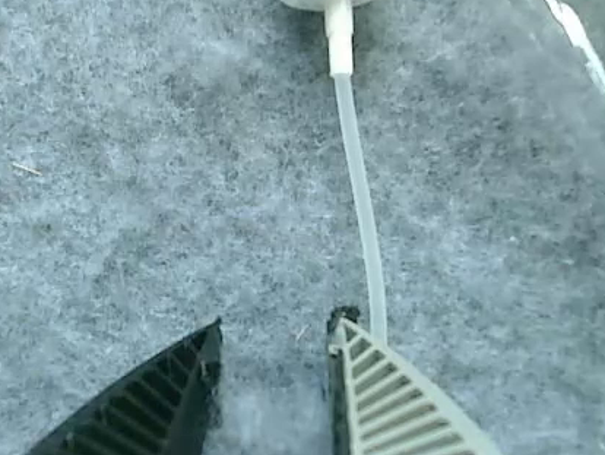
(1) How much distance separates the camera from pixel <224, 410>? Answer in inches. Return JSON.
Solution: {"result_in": 5.1}
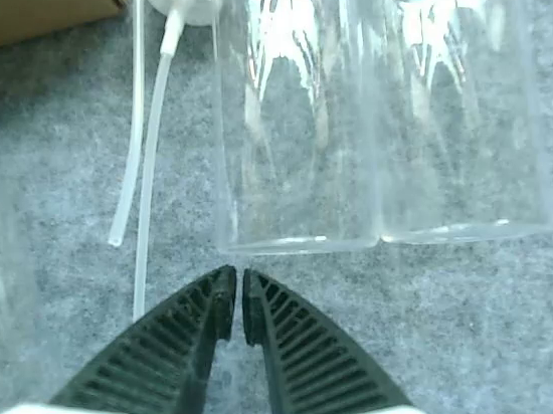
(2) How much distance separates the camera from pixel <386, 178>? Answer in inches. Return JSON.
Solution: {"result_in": 5.5}
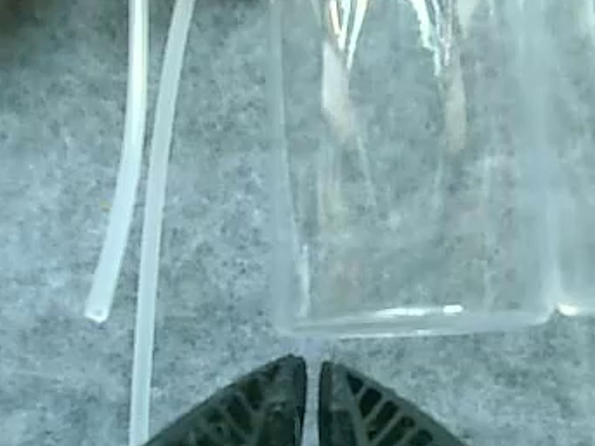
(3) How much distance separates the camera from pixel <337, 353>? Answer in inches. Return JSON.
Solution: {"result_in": 5.4}
